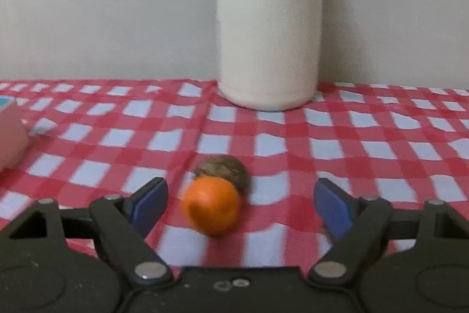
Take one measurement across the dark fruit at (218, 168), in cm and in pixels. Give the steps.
Real span ≈ 4.2 cm
Edges: (200, 161), (251, 182)
Apparent span = √((251 − 200)² + (182 − 161)²) = 55 px
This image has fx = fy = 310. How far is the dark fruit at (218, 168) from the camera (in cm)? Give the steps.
Depth = focal length × real span / apparent span = 310 × 4.2 / 55 = 23.7 cm
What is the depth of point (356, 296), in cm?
4.9
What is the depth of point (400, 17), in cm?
41.8
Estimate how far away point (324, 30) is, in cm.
44.0
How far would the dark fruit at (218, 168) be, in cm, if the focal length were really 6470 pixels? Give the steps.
Depth = focal length × real span / apparent span = 6470 × 4.2 / 55 = 494.1 cm
